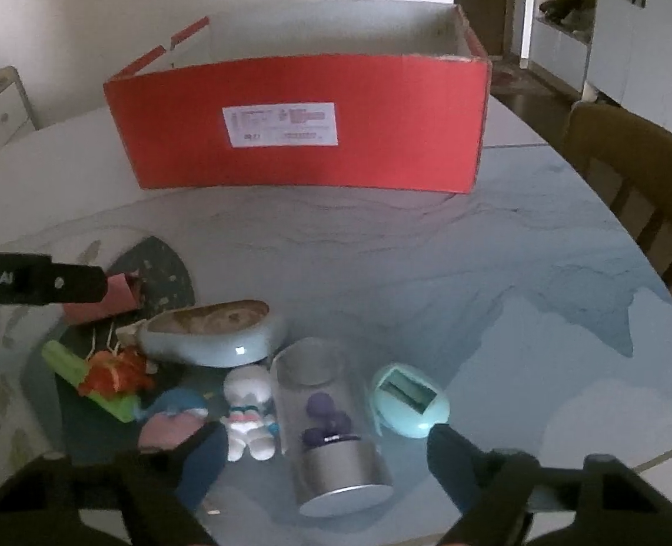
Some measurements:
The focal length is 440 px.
Q: What is the direct line distance between the pale blue oval dish @ (215,333) and the orange toy @ (112,374)? Report lengths in millimetres.
A: Approximately 53 mm.
Q: how far away is the white figurine @ (250,415) from the camera in this shot
Report lengths in millimetres.
A: Approximately 175 mm.
Q: What's the camera's distance to the orange toy @ (112,374)? Report lengths in millimetres.
A: Approximately 179 mm.
Q: Camera distance of the pale blue oval dish @ (215,333)? Report lengths in millimetres.
A: Approximately 198 mm.
Q: For this image, determine the depth of the teal egg-shaped gadget @ (412,400). Report lengths in millimetres.
A: Approximately 174 mm.
Q: Please identify which of the point at (348,528) and the open-topped red box @ (303,127) is nearest the camera.
A: The point at (348,528).
